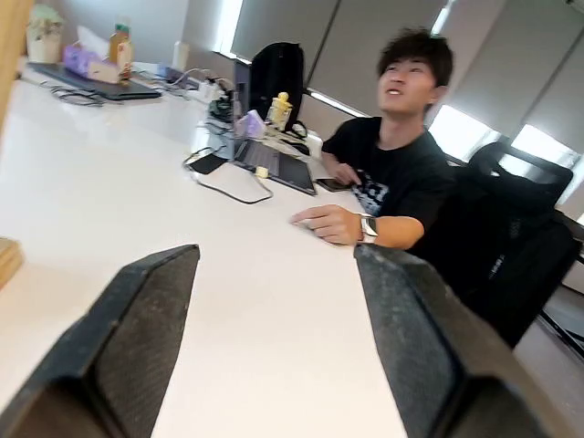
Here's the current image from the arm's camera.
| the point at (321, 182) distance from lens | 82.3 cm |
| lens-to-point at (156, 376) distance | 7.1 cm |
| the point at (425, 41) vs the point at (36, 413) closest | the point at (36, 413) |
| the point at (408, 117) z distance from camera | 83.2 cm |
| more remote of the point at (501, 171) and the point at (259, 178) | the point at (501, 171) |
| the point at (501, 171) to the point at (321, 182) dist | 55.7 cm |
